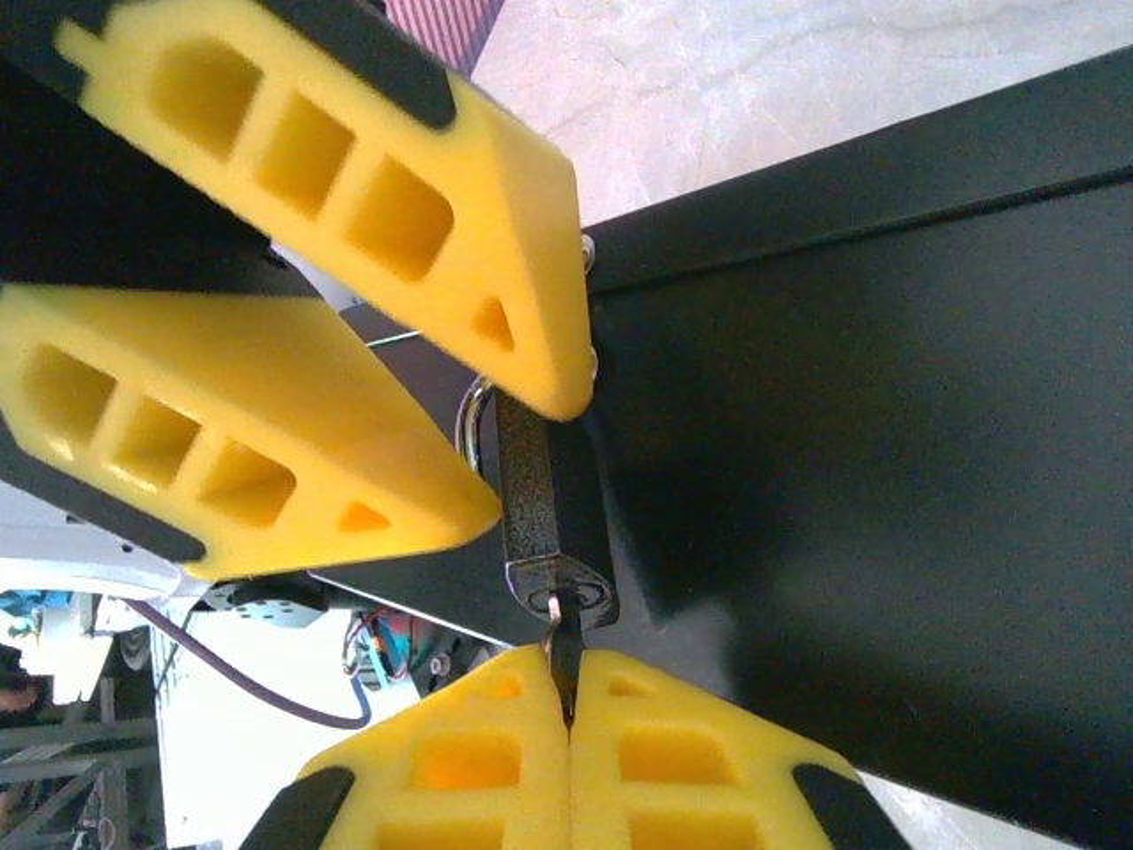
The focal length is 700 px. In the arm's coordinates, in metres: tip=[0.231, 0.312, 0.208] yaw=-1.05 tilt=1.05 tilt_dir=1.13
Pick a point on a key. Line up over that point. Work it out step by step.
Key: at (565, 647)
Where the gripper would land: (1004, 671)
Offset right in the image ≈ 0.006 m, after correcting for the viewing angle (in raw pixels, the point is left of the landing spot)
Offset up in the image ≈ 0.006 m
Image right, in the arm's axes = (cos(yaw), sin(yaw)) = (cos(-1.05), sin(-1.05)) = (0.498, -0.867)
Image up, in the arm's axes = (-sin(yaw), cos(yaw)) = (0.867, 0.498)
Move = offset right · image right + offset up · image up = 0.006 · (0.498, -0.867) + 0.006 · (0.867, 0.498) = (0.008, -0.002) m
Goal = tip + move = (0.231, 0.312) + (0.008, -0.002) = (0.239, 0.310) m
Distance to move = √(0.008² + (-0.002)²) = 0.008 m
Lined up before moving (within 0.02 m)? 0.008 < 0.02, so yes
